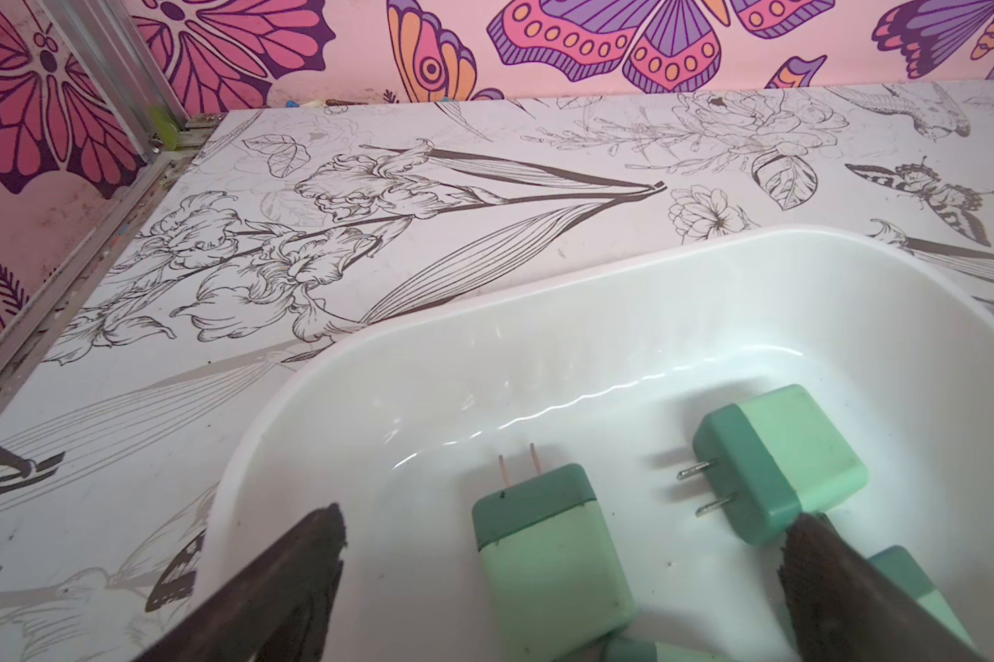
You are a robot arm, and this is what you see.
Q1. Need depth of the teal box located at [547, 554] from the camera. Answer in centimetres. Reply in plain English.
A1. The camera sees the teal box located at [547, 554] at a depth of 14.2 cm.

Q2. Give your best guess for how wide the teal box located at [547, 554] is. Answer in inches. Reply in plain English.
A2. The teal box located at [547, 554] measures 1.6 in across.

